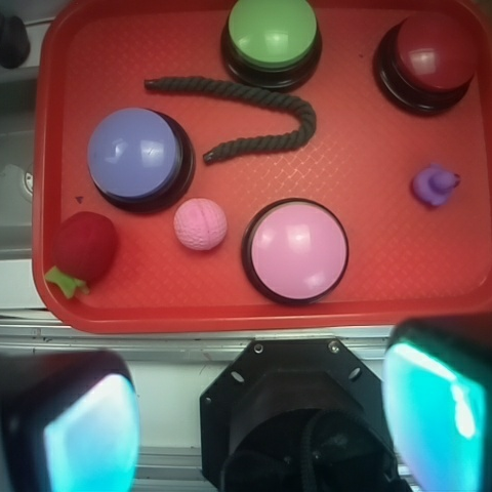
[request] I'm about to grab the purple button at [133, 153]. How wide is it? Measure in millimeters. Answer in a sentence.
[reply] For the purple button at [133, 153], the width is 74 millimeters.
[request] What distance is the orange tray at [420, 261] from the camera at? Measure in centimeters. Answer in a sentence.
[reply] In this image, the depth of the orange tray at [420, 261] is roughly 29.2 centimeters.
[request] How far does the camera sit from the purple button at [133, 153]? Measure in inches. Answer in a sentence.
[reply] The purple button at [133, 153] lies at roughly 10.1 inches from the camera.
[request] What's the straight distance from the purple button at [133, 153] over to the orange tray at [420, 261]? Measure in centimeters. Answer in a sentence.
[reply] Going straight from the purple button at [133, 153] to the orange tray at [420, 261] covers 25.4 centimeters.
